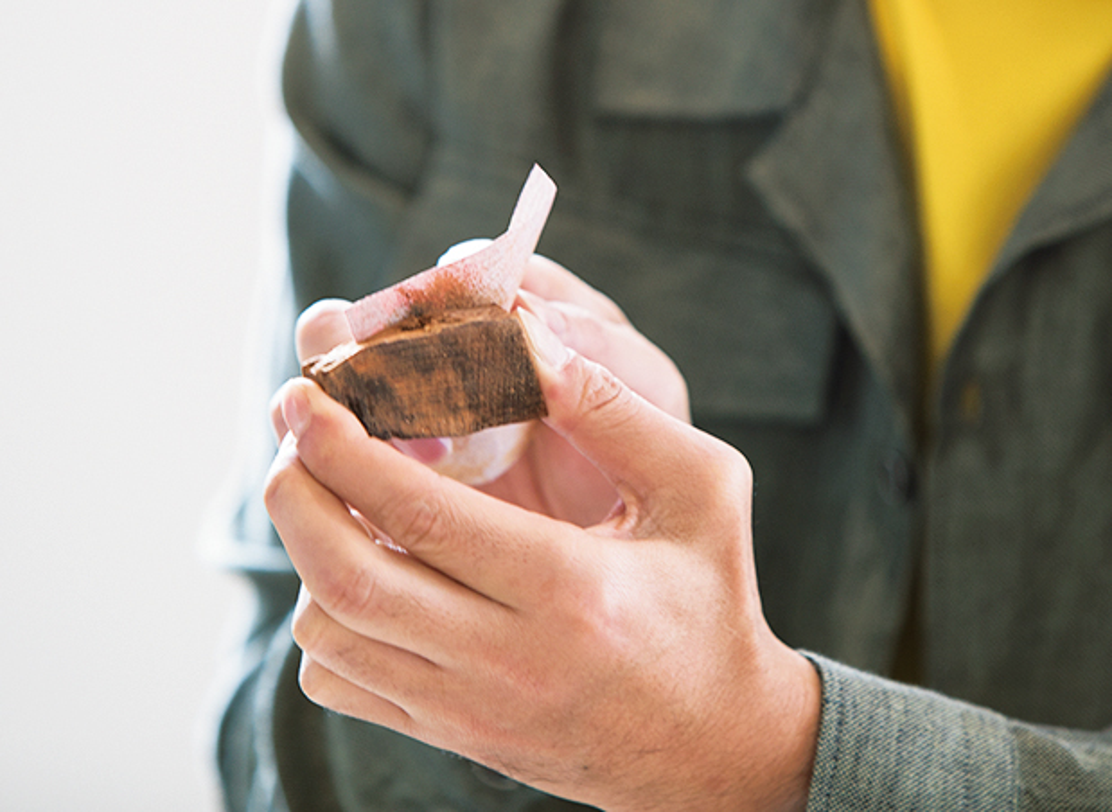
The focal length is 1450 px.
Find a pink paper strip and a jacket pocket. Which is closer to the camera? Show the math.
Pink paper strip: at (466, 272), depth ≈ 32.1 cm
Jacket pocket: at (661, 284), depth ≈ 50.2 cm
Depths: 32.1 < 50.2
Answer: pink paper strip
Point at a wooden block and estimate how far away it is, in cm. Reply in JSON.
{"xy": [435, 376], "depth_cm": 31.6}
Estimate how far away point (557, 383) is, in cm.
31.3
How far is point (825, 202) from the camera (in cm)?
47.9
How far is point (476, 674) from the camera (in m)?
0.305
